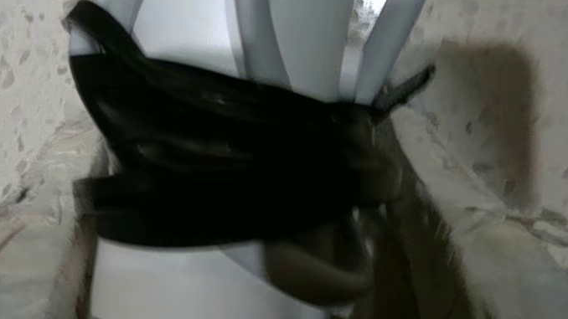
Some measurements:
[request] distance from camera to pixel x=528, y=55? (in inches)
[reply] approx. 4.9 in
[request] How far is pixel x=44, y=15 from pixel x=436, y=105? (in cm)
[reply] approx. 9.4 cm
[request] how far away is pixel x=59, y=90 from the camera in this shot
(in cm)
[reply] approx. 12.4 cm
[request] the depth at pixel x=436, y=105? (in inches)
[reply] approx. 4.9 in
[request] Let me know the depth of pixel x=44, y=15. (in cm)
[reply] approx. 12.3 cm
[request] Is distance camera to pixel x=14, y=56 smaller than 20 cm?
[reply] yes
